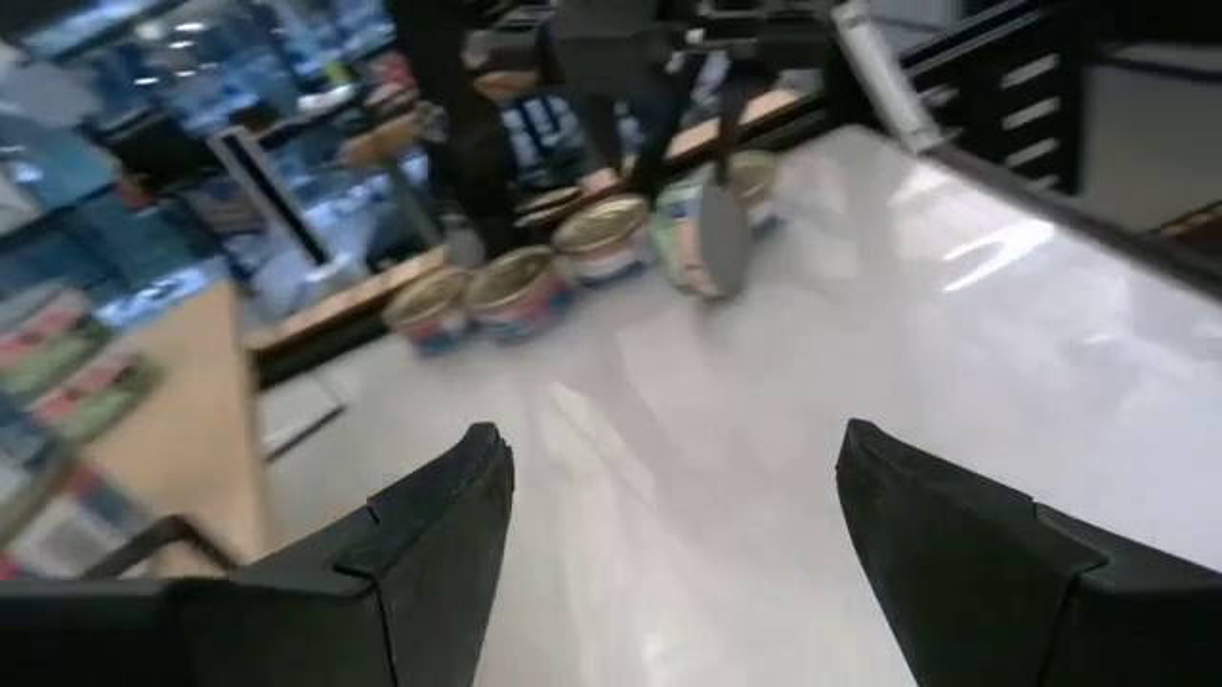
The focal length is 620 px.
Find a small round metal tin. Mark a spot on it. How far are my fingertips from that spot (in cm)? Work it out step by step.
Where the fingertips would meet: pixel (674, 458), depth ≈ 11.0 cm
Small round metal tin: pixel (520, 292), depth ≈ 49.3 cm
Forward = object depth - fingertip depth = 49.3 - 11.0 = 38.3 cm
Right of the fingertips ≈ -8.7 cm
Down from the fingertips ≈ -6.4 cm
Straight-line distance = √(forward² + right² + down²) = √(38.3² + (-8.7)² + (-6.4)²) = 39.8 cm
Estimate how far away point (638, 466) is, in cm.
35.9
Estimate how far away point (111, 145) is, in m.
3.425
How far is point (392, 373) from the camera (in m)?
0.569
